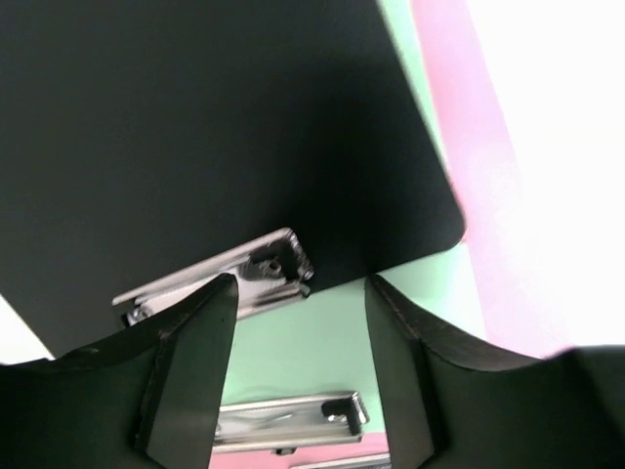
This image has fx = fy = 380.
Is the spot at pixel column 576, row 328 or is the spot at pixel column 398, row 327 the farther one from the camera?

the spot at pixel column 576, row 328

Find the depth of the spot at pixel column 189, row 277. Round it.

16 cm

Distance of the spot at pixel column 198, row 436 from the lens? Round it.

10 cm

Which is closer to the camera if you compare the spot at pixel column 96, row 334 and the spot at pixel column 157, row 35?

the spot at pixel column 157, row 35

How far away does the spot at pixel column 315, row 174 sit from the point where this was shot? Round it.

13 cm

Measure the straight-line distance from the spot at pixel column 576, row 328 to the spot at pixel column 189, row 277. Round it.

16 cm

